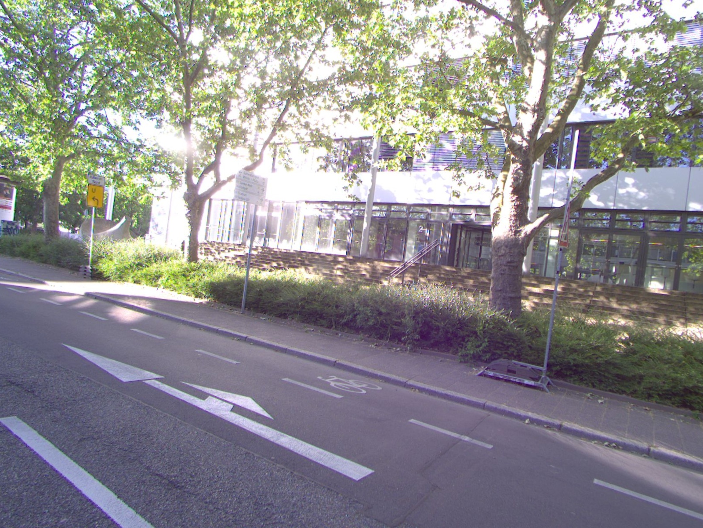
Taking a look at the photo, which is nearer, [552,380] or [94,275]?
[552,380]

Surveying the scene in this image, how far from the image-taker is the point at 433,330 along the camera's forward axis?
28.8 ft

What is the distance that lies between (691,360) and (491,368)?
3447mm

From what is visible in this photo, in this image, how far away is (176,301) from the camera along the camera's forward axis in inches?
497

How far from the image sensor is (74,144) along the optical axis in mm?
21988

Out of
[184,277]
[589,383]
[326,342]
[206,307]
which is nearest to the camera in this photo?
[589,383]

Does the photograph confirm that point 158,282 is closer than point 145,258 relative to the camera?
Yes

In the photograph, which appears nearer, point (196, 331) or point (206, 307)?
point (196, 331)

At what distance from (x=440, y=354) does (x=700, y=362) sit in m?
4.47

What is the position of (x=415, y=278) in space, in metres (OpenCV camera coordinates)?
(2.56, 0.57, 17.16)

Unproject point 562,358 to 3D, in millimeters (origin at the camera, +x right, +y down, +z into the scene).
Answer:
(3642, 1576, 7280)

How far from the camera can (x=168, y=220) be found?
29446 mm

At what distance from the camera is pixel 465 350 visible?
8.24 meters

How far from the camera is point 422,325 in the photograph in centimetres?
874

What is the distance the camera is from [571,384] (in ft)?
23.3

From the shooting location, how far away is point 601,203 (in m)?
18.3

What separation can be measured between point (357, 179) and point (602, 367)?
8241mm

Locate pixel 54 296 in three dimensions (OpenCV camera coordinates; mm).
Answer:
(-7555, 802, 11429)

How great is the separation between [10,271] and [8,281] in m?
3.15

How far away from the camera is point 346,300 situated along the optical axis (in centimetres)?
989

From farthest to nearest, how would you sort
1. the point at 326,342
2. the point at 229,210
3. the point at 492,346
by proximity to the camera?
the point at 229,210 > the point at 326,342 > the point at 492,346

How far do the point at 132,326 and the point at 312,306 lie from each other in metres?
3.87

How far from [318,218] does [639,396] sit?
941 inches
